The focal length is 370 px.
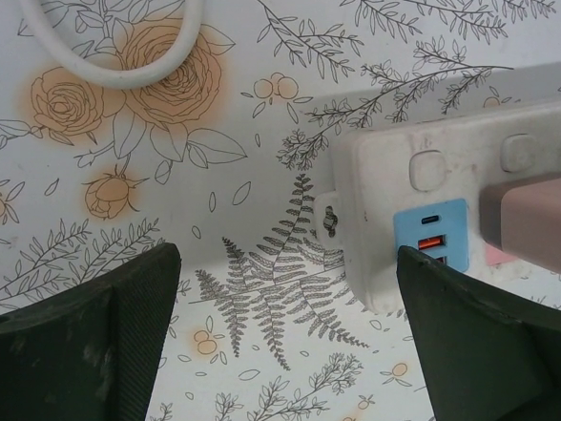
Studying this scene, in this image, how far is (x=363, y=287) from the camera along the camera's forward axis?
0.158 metres

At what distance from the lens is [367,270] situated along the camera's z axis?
0.154 metres

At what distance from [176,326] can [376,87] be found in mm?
144

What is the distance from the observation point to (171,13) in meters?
0.146

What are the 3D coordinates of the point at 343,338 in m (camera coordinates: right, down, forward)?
(0.033, 0.066, 0.195)

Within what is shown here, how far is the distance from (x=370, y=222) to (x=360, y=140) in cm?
3.3

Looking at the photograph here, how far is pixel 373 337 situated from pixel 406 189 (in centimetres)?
9.0

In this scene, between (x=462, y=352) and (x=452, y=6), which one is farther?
(x=452, y=6)

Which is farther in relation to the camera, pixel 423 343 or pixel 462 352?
pixel 423 343

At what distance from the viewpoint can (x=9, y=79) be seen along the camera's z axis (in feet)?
0.462

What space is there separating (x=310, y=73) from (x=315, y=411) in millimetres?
173

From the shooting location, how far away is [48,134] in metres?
0.148

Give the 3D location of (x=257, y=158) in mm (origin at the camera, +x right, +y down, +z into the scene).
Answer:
(-10, -23, 165)

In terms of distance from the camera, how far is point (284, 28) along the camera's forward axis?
155mm

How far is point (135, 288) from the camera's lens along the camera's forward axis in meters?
0.106

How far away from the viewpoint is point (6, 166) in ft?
0.484

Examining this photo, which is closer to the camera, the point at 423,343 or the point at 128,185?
the point at 423,343

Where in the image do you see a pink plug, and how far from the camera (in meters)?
(540, 224), 0.125 meters
